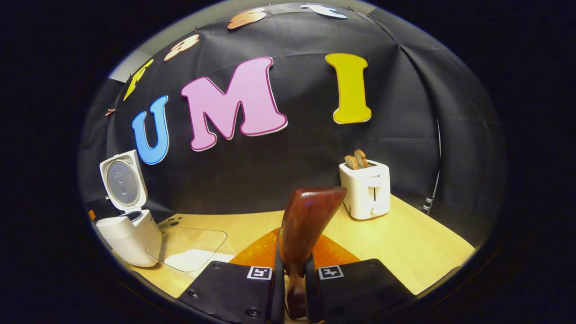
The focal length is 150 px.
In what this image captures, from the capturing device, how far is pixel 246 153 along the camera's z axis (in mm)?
473

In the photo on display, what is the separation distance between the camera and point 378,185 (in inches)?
12.97

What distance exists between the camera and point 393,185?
0.489 meters

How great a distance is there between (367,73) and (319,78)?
7.59 inches

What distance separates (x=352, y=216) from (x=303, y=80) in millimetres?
510

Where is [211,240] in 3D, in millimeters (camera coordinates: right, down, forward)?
(-280, 299, 398)

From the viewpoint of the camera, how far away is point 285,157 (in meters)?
0.489

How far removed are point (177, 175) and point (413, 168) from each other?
991 millimetres

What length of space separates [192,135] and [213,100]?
16.3 cm

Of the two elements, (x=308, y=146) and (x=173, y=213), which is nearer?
(x=308, y=146)

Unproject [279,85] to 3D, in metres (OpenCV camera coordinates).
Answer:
(-0.031, -0.292, 0.391)

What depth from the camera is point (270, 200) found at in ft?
1.826

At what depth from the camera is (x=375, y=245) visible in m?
0.248

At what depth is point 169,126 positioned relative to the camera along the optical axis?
15.91 inches

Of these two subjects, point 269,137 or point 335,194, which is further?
point 269,137

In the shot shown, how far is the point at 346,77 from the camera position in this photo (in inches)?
14.64

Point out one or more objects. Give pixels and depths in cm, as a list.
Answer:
- wooden spoon (300,225): 6.7 cm

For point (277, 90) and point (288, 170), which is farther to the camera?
point (288, 170)
